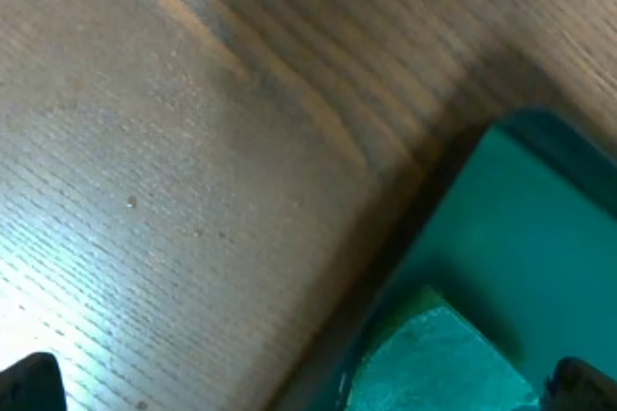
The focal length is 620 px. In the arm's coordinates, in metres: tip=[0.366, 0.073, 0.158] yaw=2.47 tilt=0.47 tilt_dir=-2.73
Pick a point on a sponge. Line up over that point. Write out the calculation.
Sponge: at (438, 385)
Going straight down, the gripper lands at: (208, 232)
Error right in the image ~ 0.092 m
Error up in the image ~ -0.061 m
Image right, in the arm's axes = (cos(yaw), sin(yaw)) = (cos(2.47), sin(2.47)) = (-0.783, 0.622)
Image up, in the arm's axes = (-sin(yaw), cos(yaw)) = (-0.622, -0.783)
Move = error right * image right + error up * image up = 0.092 * (-0.783, 0.622) + (-0.061) * (-0.622, -0.783) = (-0.034, 0.105) m
New position = tip + move = (0.366, 0.073) + (-0.034, 0.105) = (0.332, 0.178) m
Distance to move = sqrt((-0.034)**2 + 0.105**2) = 0.110 m
Lined up before moving (within 0.02 m)? 0.110 >= 0.02, so no
